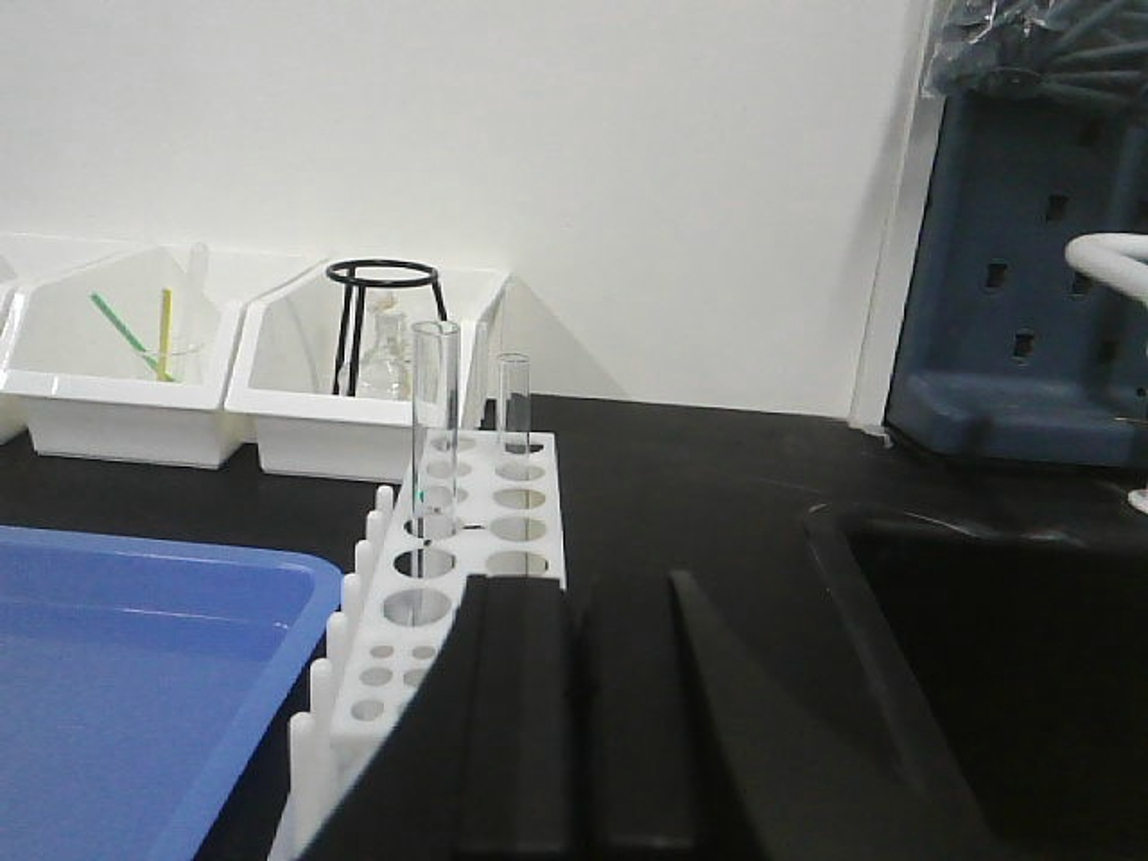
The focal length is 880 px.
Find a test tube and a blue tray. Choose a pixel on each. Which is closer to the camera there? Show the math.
Test tube: pixel (436, 339), depth ~ 31.8 cm
Blue tray: pixel (153, 655), depth ~ 41.7 cm
Compare the depths: 31.8 < 41.7
Answer: test tube
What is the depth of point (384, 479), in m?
0.610
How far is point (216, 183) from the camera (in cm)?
76.5
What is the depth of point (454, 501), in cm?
37.2
